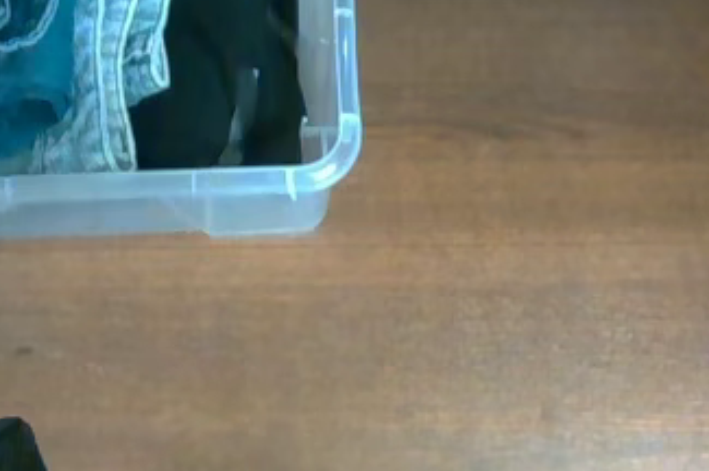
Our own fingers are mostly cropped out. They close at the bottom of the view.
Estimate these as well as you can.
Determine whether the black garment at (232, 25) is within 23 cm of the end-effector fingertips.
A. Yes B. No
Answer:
B
